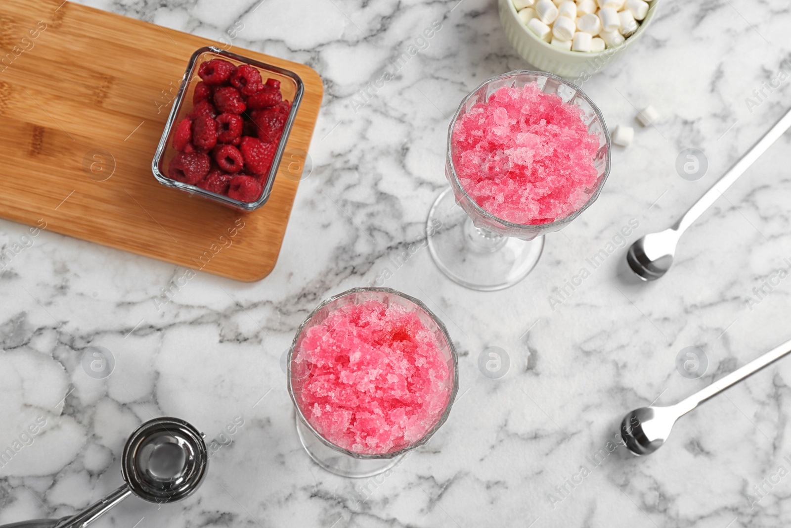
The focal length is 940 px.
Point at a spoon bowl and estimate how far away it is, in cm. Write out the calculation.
Pixel: (647, 428)
Edges: (624, 443), (676, 410)
Span in pixels = sqrt((676 - 624)**2 + (443 - 410)**2) = 62 px
Real span ~ 4.0 cm
Depth = focal length * real span / span in pixels = 940 * 4.0 / 62 = 60.6 cm
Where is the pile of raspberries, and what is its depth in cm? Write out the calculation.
Pixel: (230, 131)
Edges: (213, 191), (247, 65)
Span in pixels = sqrt((247 - 213)**2 + (191 - 65)**2) = 131 px
Real span ~ 8.4 cm
Depth = focal length * real span / span in pixels = 940 * 8.4 / 131 = 60.3 cm
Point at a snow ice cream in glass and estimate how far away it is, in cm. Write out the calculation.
Pixel: (515, 176)
Edges: (458, 282), (565, 81)
Span in pixels = sqrt((565 - 458)**2 + (282 - 81)**2) = 228 px
Real span ~ 14.0 cm
Depth = focal length * real span / span in pixels = 940 * 14.0 / 228 = 57.7 cm
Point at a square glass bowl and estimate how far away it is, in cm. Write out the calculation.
Pixel: (186, 106)
Edges: (175, 187), (267, 65)
Span in pixels = sqrt((267 - 175)**2 + (187 - 65)**2) = 153 px
Real span ~ 10.0 cm
Depth = focal length * real span / span in pixels = 940 * 10.0 / 153 = 61.4 cm
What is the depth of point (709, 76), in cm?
66.7
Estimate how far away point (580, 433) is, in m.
0.64
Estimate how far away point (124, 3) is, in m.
0.65
